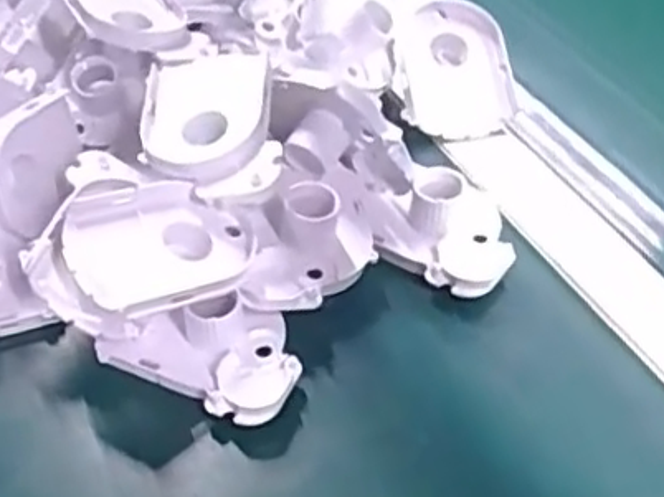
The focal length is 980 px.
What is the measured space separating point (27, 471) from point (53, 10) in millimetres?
287

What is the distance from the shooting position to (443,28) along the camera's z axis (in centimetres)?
58.2

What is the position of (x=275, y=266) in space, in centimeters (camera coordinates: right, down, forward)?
(-2.7, 0.9, 46.5)

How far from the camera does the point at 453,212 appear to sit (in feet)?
1.61

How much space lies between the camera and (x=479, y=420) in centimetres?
43.2

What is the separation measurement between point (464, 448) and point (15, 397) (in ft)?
0.67

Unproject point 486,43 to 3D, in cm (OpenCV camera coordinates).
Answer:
(8.9, -11.9, 57.6)

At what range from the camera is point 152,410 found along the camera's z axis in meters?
0.43

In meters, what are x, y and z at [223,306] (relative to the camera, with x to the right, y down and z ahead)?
(-0.049, 0.026, 0.443)

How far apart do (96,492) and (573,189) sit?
316mm

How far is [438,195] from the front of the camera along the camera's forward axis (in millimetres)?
491

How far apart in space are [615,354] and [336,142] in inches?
6.55

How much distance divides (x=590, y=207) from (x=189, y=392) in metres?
0.26

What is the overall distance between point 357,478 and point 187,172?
6.31 inches

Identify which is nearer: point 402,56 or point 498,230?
point 498,230

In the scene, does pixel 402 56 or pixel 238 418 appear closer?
pixel 238 418

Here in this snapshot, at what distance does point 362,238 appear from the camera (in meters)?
0.49

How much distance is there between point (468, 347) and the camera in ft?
1.53

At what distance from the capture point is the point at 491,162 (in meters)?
0.57

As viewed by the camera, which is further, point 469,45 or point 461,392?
point 469,45

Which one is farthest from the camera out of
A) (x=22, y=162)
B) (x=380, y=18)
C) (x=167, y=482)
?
(x=380, y=18)

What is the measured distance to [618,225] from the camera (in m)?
0.56

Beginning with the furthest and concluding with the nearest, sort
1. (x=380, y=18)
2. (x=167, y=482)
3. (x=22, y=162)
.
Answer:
(x=380, y=18) → (x=22, y=162) → (x=167, y=482)
